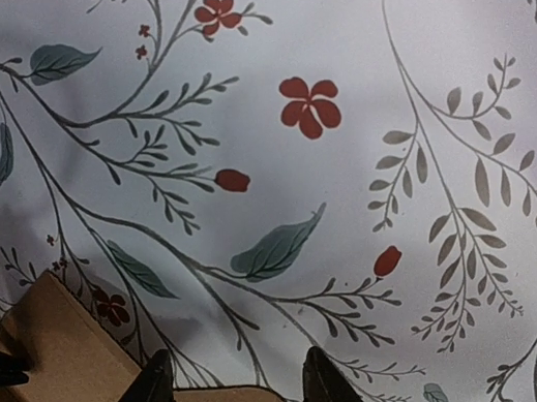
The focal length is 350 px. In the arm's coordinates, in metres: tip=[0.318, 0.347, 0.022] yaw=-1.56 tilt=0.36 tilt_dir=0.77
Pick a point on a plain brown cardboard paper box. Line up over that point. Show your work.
Plain brown cardboard paper box: pixel (83, 371)
Spot straight below the gripper: (247, 339)
Offset right in the picture ≈ -0.072 m
Offset up in the picture ≈ -0.032 m
Picture right, in the arm's axes = (cos(yaw), sin(yaw)) = (cos(-1.56), sin(-1.56)) = (0.011, -1.000)
Picture up, in the arm's axes = (-sin(yaw), cos(yaw)) = (1.000, 0.011)
Move = offset right * picture right + offset up * picture up = -0.072 * (0.011, -1.000) + (-0.032) * (1.000, 0.011) = (-0.033, 0.072) m
New position = tip + move = (0.318, 0.347) + (-0.033, 0.072) = (0.285, 0.419) m
Length of the move = sqrt((-0.033)^2 + 0.072^2) = 0.079 m
Lined up to begin with (within 0.02 m)? 0.079 >= 0.02, so no
